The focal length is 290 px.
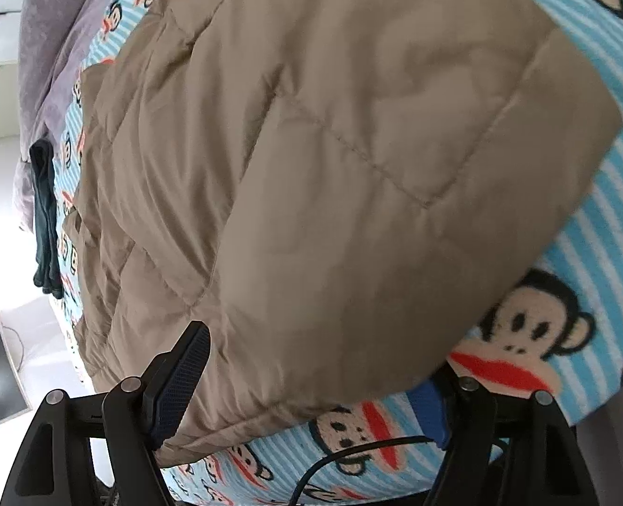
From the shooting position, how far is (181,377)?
0.080 meters

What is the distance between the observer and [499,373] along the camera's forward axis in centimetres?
8.2

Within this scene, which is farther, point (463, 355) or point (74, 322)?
point (74, 322)

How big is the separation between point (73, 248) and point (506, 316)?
603 mm

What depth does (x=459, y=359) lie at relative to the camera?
0.305 ft

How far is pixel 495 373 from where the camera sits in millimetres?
83

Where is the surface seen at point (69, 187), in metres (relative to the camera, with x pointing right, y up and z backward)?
(-0.428, 0.117, -0.368)

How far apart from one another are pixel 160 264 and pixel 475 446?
188 mm

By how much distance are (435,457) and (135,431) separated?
13.4 centimetres

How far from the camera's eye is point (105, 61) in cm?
25.1

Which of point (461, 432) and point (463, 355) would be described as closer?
point (461, 432)

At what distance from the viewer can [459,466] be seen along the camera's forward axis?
4.0 centimetres

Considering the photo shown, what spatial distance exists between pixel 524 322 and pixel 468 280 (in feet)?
0.102

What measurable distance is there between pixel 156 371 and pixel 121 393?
0.053 ft

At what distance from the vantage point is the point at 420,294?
7.9 cm

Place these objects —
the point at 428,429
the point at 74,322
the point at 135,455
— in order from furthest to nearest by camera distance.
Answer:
the point at 74,322
the point at 428,429
the point at 135,455

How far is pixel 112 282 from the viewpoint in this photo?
0.228 meters

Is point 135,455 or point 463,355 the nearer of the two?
point 135,455

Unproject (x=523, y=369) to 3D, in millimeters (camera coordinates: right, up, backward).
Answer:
(76, -41, -76)

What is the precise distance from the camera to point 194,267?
0.146 m

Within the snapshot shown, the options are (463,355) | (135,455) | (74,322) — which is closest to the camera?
(135,455)

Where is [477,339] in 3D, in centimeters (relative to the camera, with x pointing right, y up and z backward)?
(6.0, -3.1, -8.8)

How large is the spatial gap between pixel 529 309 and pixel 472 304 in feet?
0.078
